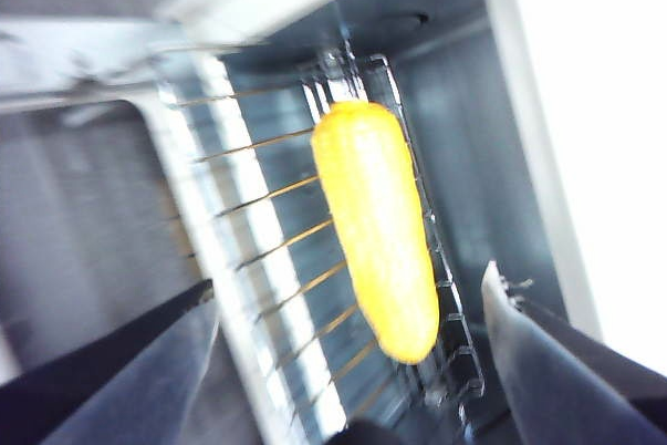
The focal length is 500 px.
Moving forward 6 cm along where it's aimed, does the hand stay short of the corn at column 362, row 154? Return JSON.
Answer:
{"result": true}
